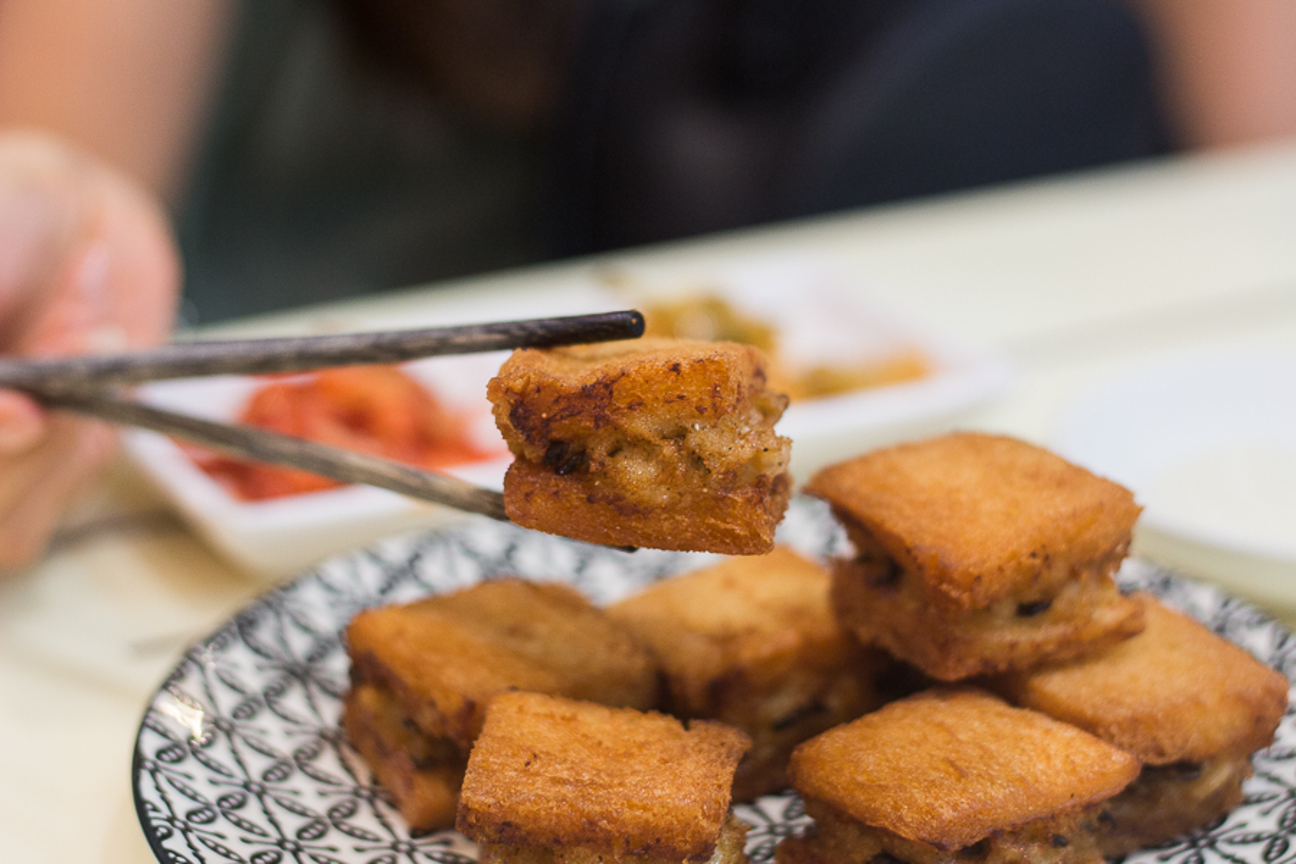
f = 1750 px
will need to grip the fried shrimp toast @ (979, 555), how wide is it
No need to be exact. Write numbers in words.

thirty-seven millimetres

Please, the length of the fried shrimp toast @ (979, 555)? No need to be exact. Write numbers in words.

fifty-three millimetres

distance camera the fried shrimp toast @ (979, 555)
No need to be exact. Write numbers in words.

two hundred fifty-one millimetres

